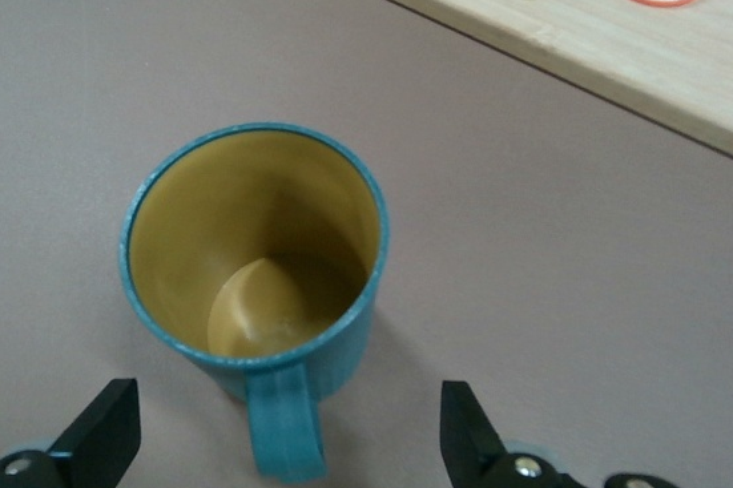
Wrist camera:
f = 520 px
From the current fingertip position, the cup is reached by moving 2.1cm to the left, 4.3cm up and 8.0cm forward.
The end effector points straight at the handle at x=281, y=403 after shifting 0.1cm to the left and 1.3cm up.
